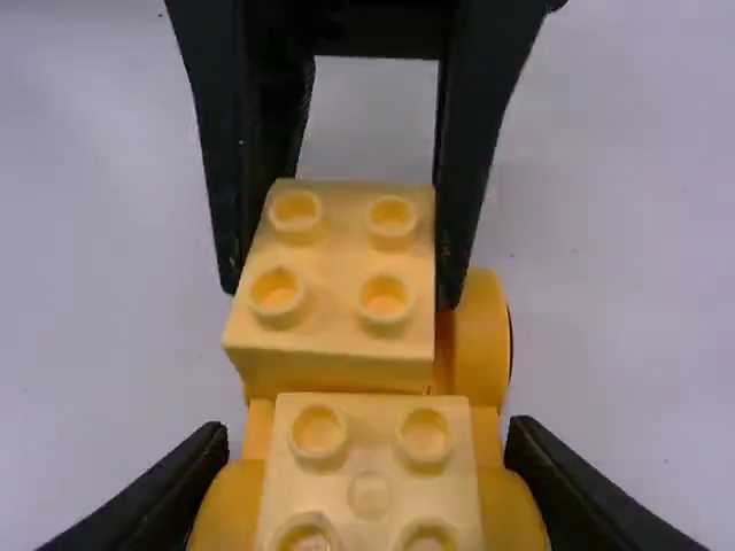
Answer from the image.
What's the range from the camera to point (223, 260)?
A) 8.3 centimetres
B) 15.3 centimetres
A
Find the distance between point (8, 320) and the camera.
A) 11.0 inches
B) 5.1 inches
B
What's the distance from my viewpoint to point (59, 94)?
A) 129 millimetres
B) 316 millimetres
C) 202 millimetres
C
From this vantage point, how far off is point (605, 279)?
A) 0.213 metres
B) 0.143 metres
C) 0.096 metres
B
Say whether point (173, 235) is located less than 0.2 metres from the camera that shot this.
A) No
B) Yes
B
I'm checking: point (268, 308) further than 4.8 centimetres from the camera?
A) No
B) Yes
B
